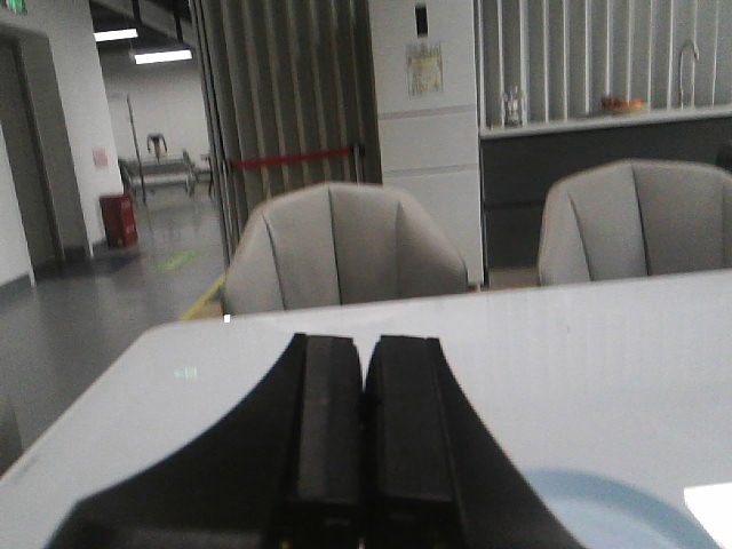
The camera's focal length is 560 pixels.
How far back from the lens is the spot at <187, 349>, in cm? 80.1 centimetres
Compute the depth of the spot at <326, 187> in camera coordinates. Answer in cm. 124.5 centimetres
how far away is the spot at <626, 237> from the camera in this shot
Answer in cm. 109.9 centimetres
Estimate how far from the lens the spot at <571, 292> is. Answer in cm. 88.3 centimetres
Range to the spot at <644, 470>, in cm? 44.4 centimetres
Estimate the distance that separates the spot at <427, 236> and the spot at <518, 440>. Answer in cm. 66.9 centimetres
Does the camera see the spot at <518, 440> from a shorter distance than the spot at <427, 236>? Yes
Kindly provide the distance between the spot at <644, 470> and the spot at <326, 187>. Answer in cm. 91.3 centimetres
